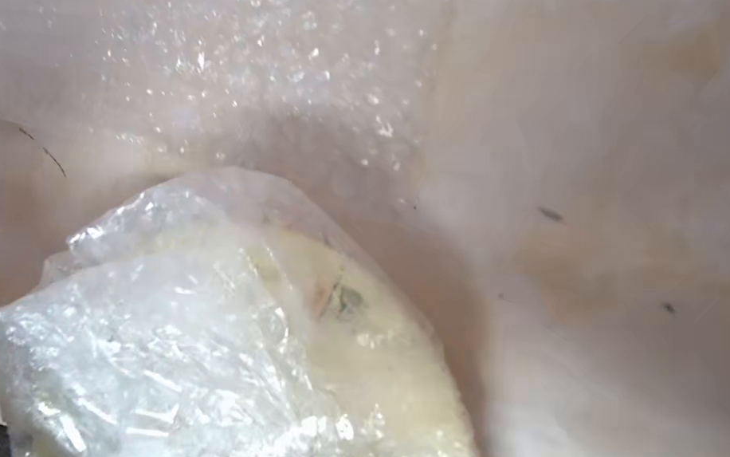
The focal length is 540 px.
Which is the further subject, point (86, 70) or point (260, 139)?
point (86, 70)

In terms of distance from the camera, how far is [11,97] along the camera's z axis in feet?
0.830

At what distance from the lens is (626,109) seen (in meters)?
0.156

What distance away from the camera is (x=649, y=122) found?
0.506ft

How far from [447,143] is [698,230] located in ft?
0.212

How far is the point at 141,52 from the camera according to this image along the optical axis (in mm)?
221

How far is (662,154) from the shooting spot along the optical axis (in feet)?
0.499

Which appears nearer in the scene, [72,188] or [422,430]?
[422,430]

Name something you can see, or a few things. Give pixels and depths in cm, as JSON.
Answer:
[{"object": "wrapped cream plate", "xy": [374, 412], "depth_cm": 14.4}]

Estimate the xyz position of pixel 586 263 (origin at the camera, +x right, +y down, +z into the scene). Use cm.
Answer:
(5.6, 1.0, 15.4)

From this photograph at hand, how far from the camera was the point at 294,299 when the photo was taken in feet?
0.467

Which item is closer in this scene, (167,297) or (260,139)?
(167,297)

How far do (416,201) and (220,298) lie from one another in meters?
0.067

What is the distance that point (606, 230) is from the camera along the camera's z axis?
15.4 cm

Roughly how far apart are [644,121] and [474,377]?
7.5cm

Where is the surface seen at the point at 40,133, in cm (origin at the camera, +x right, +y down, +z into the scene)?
(-15.9, -4.4, 24.1)

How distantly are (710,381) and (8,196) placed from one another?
0.286 meters

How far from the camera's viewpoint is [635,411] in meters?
0.146
